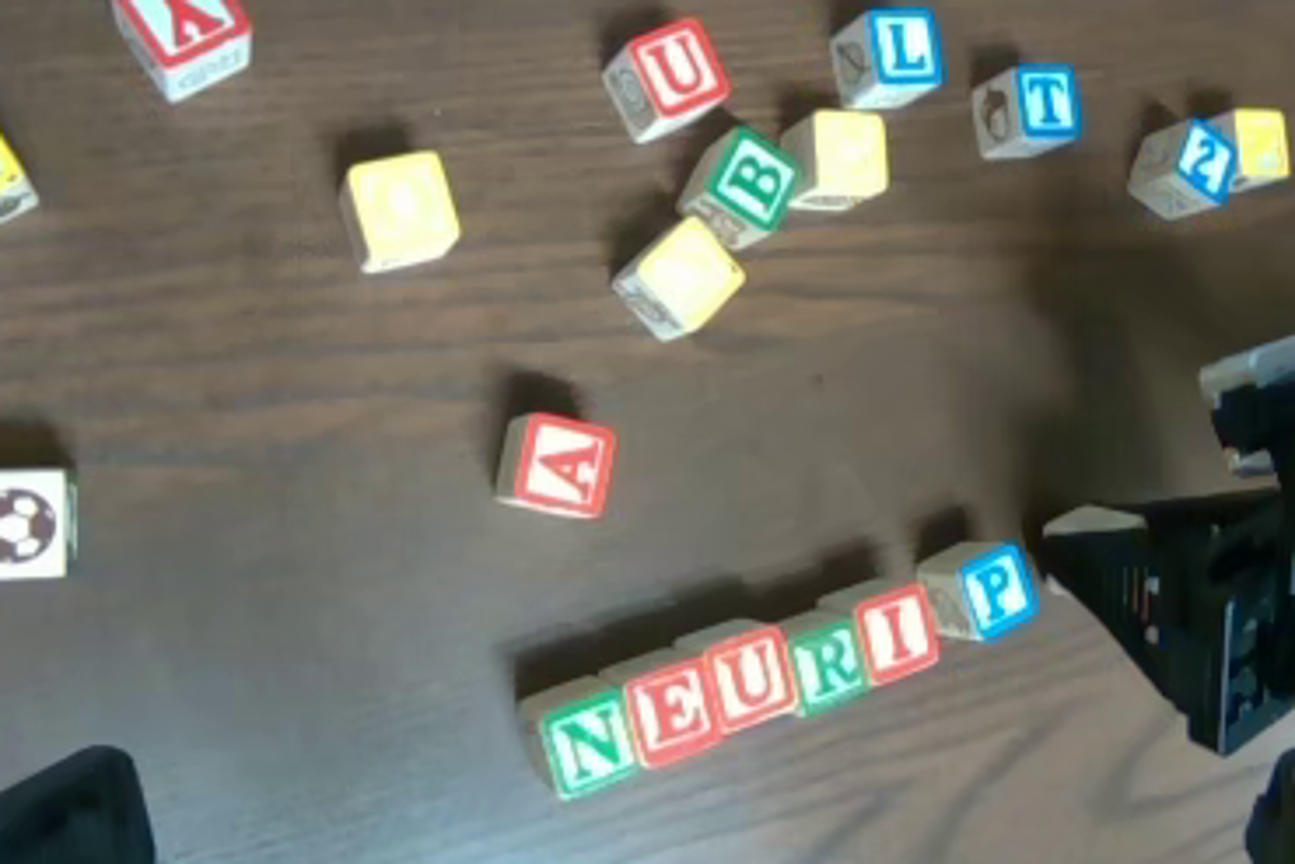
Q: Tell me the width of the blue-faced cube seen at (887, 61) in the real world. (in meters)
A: 0.042
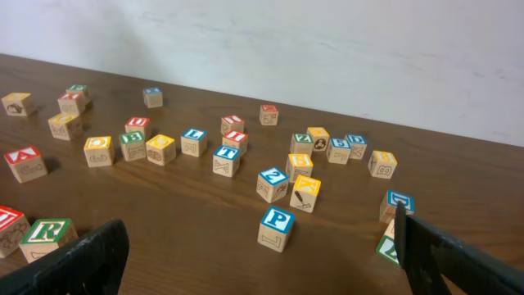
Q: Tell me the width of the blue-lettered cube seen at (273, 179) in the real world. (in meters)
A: 0.044
